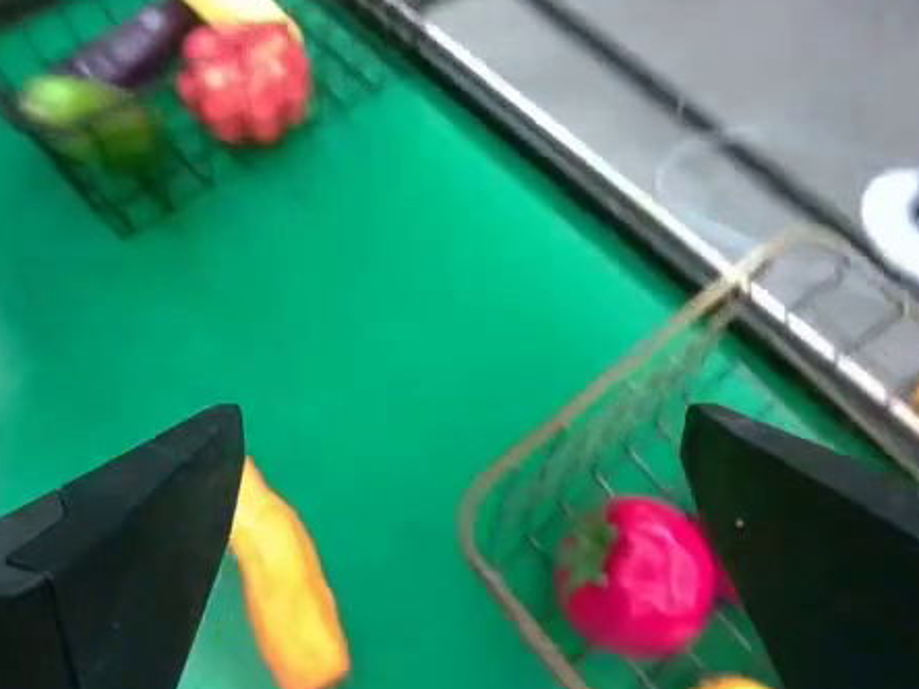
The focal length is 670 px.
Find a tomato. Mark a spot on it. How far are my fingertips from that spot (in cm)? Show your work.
Where the fingertips would meet: pixel (484, 441), depth ≈ 10.9 cm
Tomato: pixel (638, 572), depth ≈ 27.8 cm
Forward = object depth − fingertip depth = 27.8 − 10.9 = 16.9 cm
Right of the fingertips ≈ 8.1 cm
Down from the fingertips ≈ 8.3 cm
Total distance = √(forward² + right² + down²) = √(16.9² + 8.1² + 8.3²) = 20.5 cm
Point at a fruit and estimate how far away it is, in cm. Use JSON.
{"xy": [92, 121], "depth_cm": 30.7}
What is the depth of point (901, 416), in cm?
37.8
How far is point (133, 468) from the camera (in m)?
0.080
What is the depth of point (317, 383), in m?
0.379
